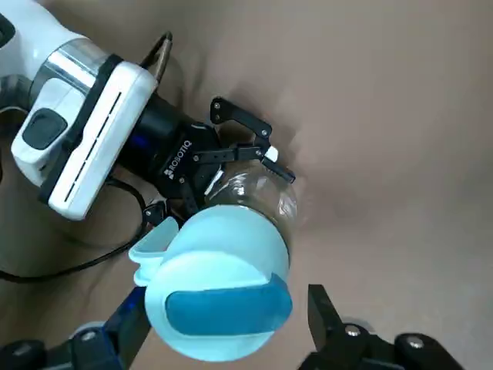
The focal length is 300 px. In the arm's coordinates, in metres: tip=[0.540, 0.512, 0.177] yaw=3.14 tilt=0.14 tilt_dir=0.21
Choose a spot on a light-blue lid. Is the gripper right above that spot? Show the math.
Light-blue lid: at (219, 281)
Where the gripper would land: (231, 290)
Offset right in the picture ≈ 0.003 m
Offset up in the picture ≈ 0.021 m
Picture right, in the arm's axes = (cos(yaw), sin(yaw)) = (cos(3.14), sin(3.14)) = (-1.000, 0.002)
Picture up, in the arm's axes = (-sin(yaw), cos(yaw)) = (-0.002, -1.000)
Move = offset right * picture right + offset up * picture up = 0.003 * (-1.000, 0.002) + 0.021 * (-0.002, -1.000) = (-0.003, -0.021) m
Goal = tip + move = (0.540, 0.512) + (-0.003, -0.021) = (0.537, 0.491) m
Length of the move = sqrt((-0.003)^2 + (-0.021)^2) = 0.021 m
Lined up (within 0.02 m)? 0.021 >= 0.02, so no
